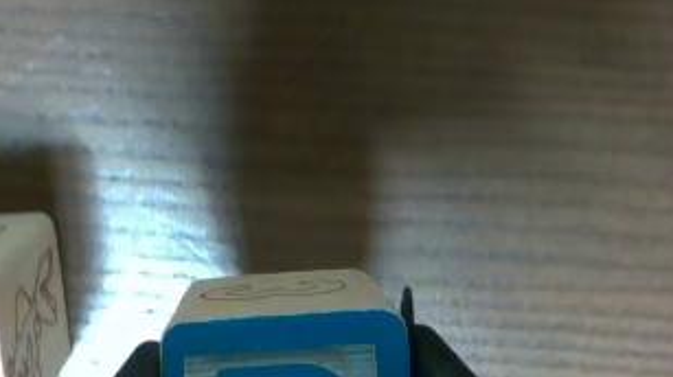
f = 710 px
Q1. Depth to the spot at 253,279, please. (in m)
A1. ~0.107 meters

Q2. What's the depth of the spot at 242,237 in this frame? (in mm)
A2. ~134 millimeters

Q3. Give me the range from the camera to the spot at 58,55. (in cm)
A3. ~12.3 centimeters

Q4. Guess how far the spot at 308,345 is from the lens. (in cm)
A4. ~8.5 centimeters

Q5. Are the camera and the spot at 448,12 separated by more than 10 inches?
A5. no

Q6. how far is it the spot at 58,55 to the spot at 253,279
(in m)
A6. ~0.056 meters

